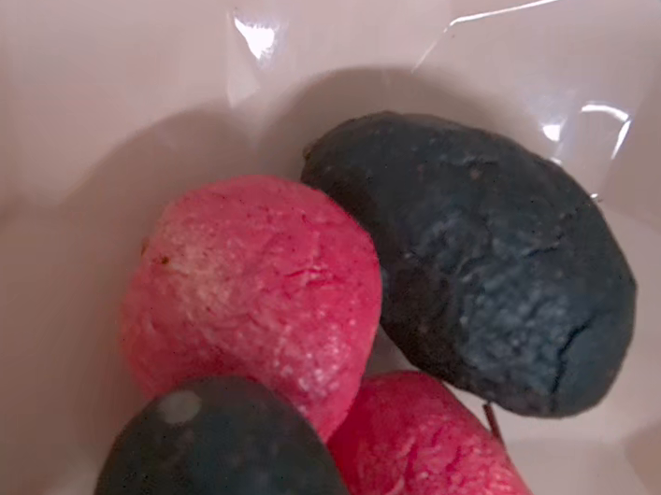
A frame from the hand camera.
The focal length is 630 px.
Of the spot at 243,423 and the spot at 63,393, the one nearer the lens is the spot at 243,423.
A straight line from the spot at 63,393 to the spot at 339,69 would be 4.2 in long.
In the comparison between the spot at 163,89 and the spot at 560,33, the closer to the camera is the spot at 163,89.
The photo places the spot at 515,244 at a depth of 5.7 in.
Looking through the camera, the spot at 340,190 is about 6.0 in away.
